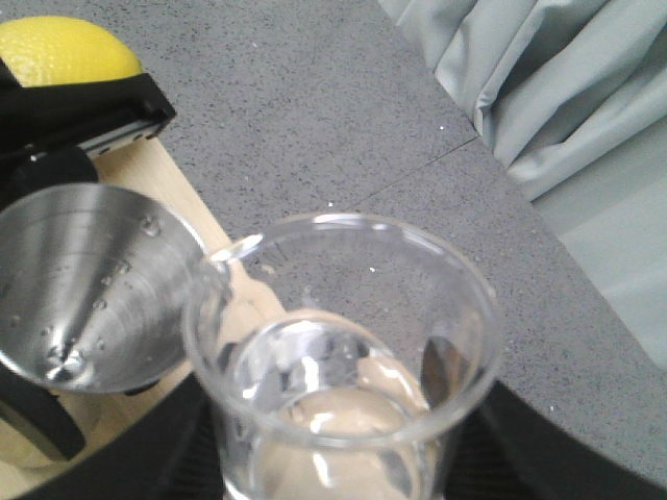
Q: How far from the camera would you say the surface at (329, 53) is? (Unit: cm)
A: 45.6 cm
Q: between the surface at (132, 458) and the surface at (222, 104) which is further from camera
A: the surface at (222, 104)
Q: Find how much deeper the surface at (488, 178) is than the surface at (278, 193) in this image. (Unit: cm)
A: 14.5 cm
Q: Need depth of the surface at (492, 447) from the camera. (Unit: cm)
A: 7.7 cm
